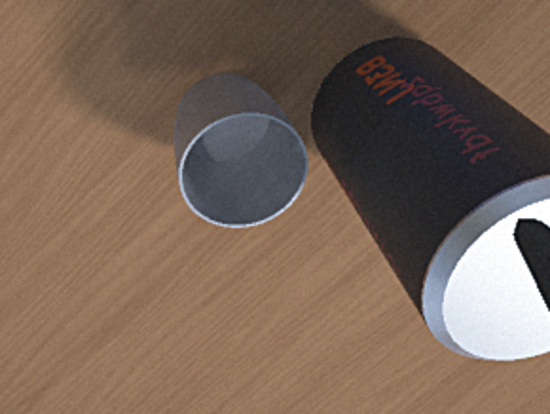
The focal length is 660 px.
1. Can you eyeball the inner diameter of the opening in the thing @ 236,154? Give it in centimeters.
4.5
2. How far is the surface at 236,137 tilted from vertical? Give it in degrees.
90
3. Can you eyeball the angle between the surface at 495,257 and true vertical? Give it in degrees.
90
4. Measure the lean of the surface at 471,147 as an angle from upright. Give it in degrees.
0
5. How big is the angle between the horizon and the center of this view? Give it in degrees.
54
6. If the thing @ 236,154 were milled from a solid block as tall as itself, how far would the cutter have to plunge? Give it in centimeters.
4.5
